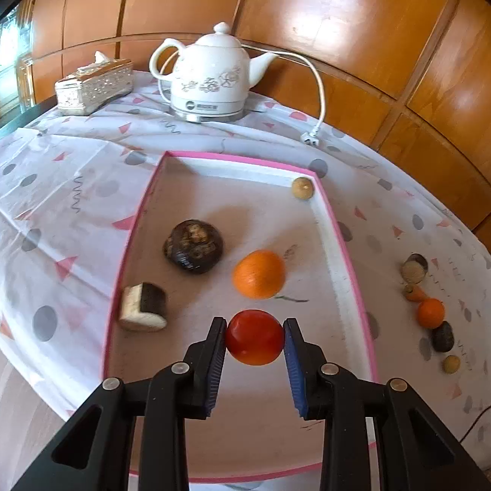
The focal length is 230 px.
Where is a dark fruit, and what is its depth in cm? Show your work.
Position in the image: (193, 246)
Edges: (172, 230), (218, 261)
Span in the image = √((218 − 172)² + (261 − 230)²) = 55 px
True span ≈ 4.5 cm
Depth = focal length × true span / span in the image = 230 × 4.5 / 55 = 18.8 cm
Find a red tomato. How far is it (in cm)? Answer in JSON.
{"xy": [254, 334], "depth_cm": 10.4}
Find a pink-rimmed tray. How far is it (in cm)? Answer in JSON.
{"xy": [254, 437], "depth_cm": 12.8}
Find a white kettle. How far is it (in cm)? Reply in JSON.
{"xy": [214, 74], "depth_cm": 27.9}
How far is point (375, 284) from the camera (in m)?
0.239
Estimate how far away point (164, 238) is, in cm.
19.9
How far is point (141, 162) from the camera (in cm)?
25.6
